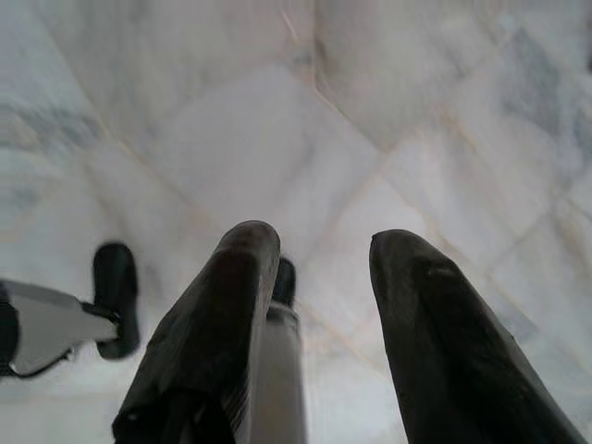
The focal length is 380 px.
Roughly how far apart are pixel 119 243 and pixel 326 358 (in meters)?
0.408

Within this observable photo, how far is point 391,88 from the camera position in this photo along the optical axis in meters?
0.648

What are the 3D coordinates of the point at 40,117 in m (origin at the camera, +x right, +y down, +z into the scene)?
(-0.433, -0.173, 0.632)

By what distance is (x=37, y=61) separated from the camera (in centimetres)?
63.3

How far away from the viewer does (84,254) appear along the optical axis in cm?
63.6

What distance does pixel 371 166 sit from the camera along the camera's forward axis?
64.6 cm

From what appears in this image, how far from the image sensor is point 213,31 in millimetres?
641

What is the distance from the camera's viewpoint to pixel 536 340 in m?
0.659

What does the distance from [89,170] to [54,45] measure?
221mm

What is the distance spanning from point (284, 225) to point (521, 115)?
1.522 feet

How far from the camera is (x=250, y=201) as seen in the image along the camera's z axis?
64.1cm

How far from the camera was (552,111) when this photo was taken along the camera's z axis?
65.9 centimetres

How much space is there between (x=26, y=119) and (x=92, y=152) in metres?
0.125

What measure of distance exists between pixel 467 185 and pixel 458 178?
0.020 metres

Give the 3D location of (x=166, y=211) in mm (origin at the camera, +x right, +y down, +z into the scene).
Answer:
(-218, -13, 638)

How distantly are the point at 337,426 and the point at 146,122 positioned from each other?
2.039ft

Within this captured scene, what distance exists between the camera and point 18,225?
24.93 inches

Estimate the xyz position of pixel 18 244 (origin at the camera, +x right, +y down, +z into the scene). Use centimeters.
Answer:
(-47.0, 4.4, 63.4)
